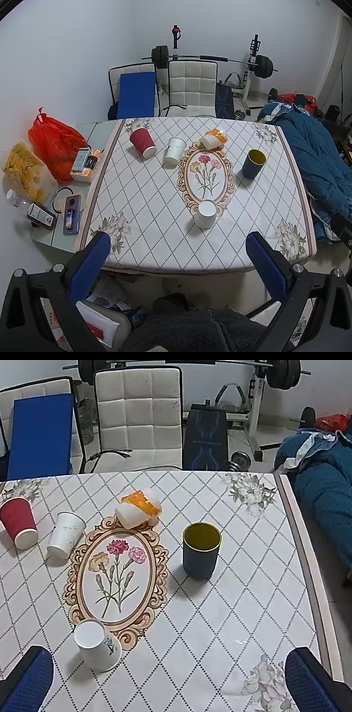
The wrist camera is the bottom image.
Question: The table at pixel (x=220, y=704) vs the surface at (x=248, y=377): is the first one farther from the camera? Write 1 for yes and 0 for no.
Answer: 0

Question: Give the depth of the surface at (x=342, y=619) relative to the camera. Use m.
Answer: 1.323 metres.

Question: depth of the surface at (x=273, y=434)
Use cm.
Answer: 246.6 centimetres.

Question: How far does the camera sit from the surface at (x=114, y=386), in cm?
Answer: 126.5 centimetres.

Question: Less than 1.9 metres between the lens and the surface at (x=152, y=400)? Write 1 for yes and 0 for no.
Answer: 1

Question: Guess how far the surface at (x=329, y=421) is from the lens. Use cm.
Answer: 213.9 centimetres.

